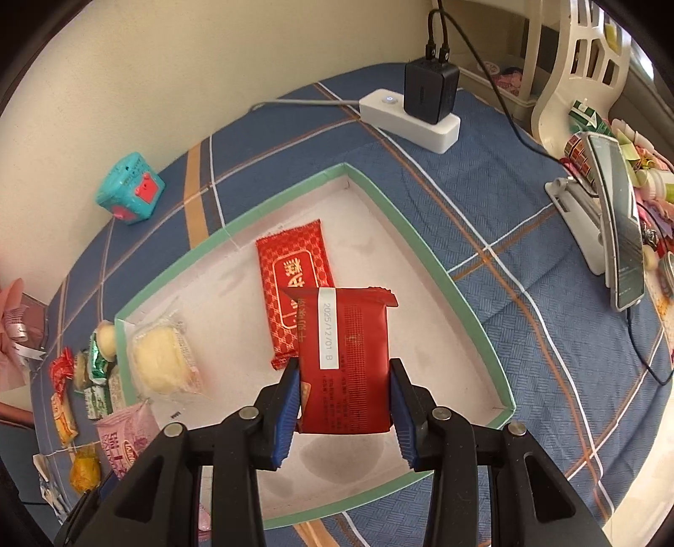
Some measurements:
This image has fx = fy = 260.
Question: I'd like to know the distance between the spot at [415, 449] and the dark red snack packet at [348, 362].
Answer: 0.049 meters.

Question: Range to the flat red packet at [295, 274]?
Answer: 0.194 meters.

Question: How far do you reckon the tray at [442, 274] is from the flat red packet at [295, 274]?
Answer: 0.107 meters.

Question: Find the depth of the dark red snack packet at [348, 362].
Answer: 0.108 meters.

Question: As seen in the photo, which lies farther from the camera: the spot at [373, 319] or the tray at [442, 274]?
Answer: The tray at [442, 274].

